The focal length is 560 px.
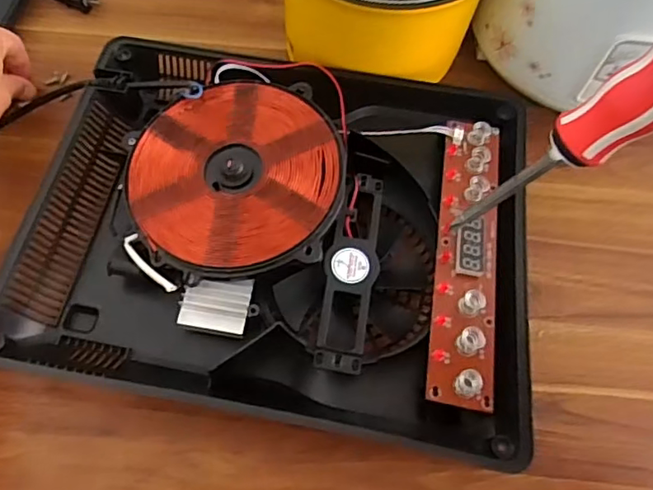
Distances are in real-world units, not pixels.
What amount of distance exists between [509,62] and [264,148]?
9.05 inches

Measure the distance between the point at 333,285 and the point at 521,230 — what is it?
0.135 m

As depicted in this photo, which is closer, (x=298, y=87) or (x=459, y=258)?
(x=459, y=258)

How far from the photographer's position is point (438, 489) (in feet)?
1.210

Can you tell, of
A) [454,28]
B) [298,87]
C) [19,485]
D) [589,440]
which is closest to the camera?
[19,485]

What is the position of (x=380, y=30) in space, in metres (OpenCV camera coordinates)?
(0.046, -0.185, 0.476)

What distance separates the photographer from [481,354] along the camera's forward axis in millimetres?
359

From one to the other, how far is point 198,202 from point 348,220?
107 mm

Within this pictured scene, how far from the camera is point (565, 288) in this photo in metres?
0.431

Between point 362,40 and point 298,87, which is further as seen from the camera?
point 362,40

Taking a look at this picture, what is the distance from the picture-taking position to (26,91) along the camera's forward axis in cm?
46.6

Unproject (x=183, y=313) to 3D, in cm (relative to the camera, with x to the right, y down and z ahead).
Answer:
(-9.6, 4.5, 37.4)

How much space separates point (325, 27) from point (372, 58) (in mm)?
49

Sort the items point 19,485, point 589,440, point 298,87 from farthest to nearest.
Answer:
point 298,87, point 589,440, point 19,485

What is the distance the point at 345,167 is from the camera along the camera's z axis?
0.400 m

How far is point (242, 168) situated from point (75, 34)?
27.2 centimetres

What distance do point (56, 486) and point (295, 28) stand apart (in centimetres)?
39.4

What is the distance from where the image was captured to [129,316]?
0.399 meters

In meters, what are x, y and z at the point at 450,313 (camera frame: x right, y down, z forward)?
(0.078, 0.042, 0.369)

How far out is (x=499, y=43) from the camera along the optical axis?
0.477 m

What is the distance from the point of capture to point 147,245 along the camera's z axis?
0.377 meters

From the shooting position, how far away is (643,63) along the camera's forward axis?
204 millimetres
